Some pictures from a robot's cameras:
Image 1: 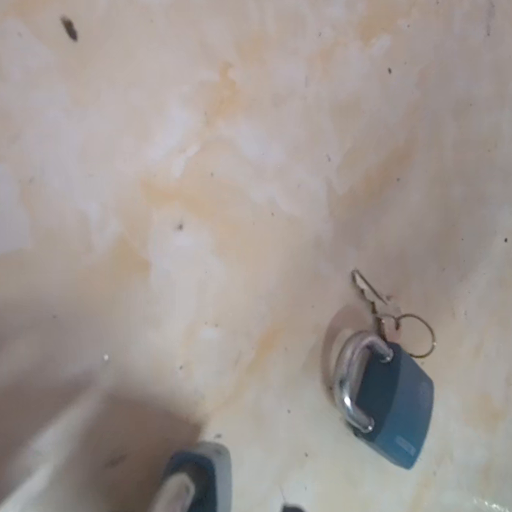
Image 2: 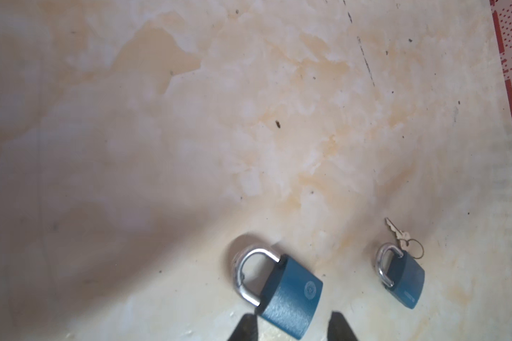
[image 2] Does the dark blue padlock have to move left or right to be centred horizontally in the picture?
Left

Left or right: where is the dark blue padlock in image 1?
Right

